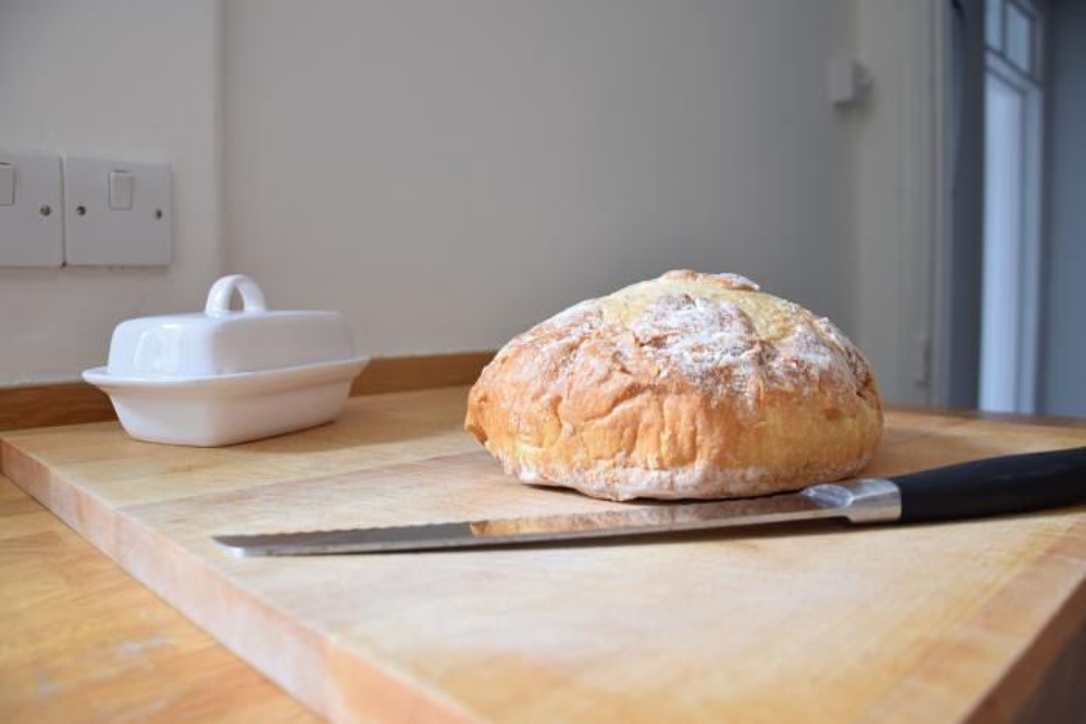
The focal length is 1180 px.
Quick one: depth of the spot at pixel column 627, row 484? Answer in cm. Answer in JSON.
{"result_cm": 57.1}
please estimate depth for the spot at pixel column 154, row 160
Answer in cm. Answer in JSON.
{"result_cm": 79.2}
What distance separates the white ceramic butter dish lid from the camera? Answer in cm. Answer in JSON.
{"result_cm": 67.0}
Check the photo: how much farther is the spot at pixel column 148, row 217 than the spot at pixel column 613, row 397? Answer in cm. Answer in JSON.
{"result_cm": 21.5}
If I'm looking through this camera, how far away is the butter dish? Answer in cm. Answer in JSON.
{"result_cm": 67.2}
Depth to the crusty bread crust, please. Answer in cm. Answer in JSON.
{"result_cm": 56.9}
Work out how far the light switch plate at column 117, row 224 is from the camera's viewpoint. Answer in cm. Answer in JSON.
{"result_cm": 77.5}
